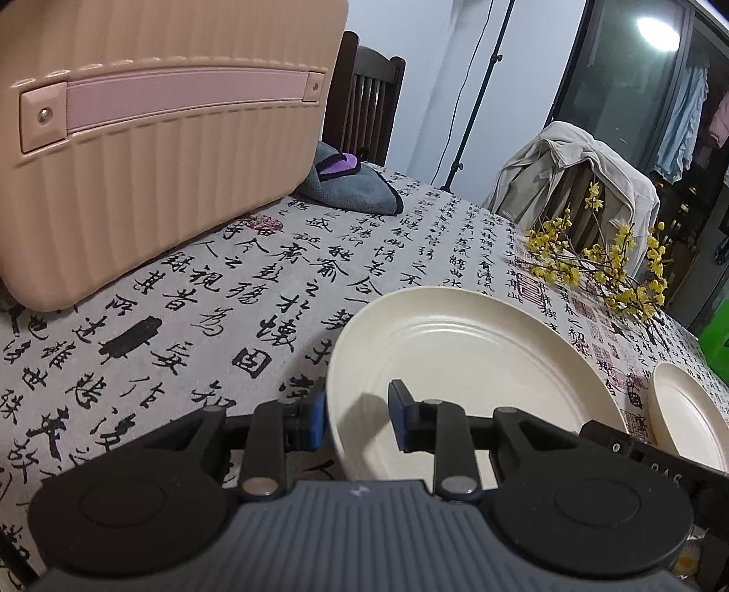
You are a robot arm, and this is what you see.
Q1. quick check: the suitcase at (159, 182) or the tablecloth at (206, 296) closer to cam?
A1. suitcase

